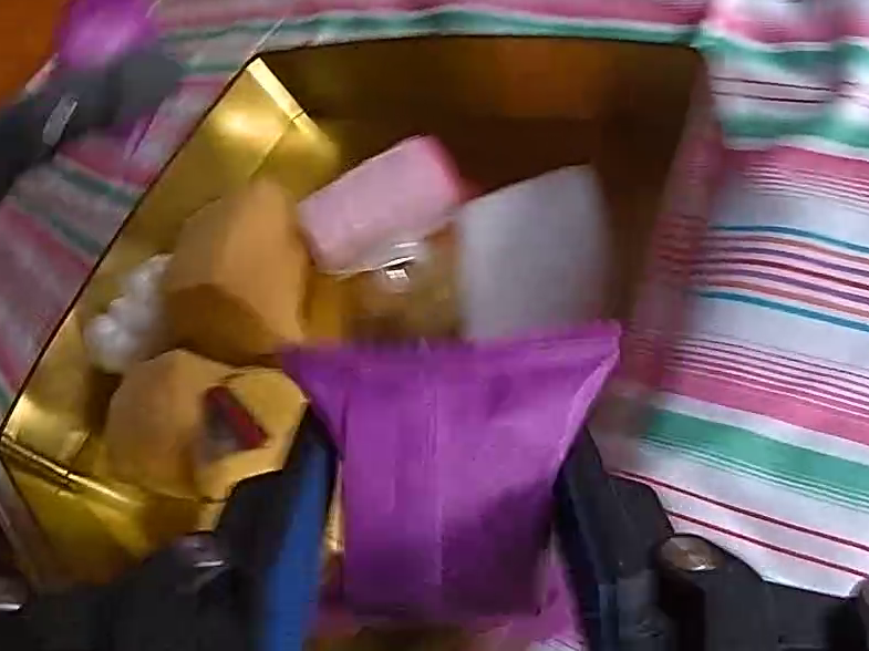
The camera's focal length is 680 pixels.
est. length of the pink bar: 7.5 cm.
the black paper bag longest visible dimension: Not visible.
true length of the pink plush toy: Not found.
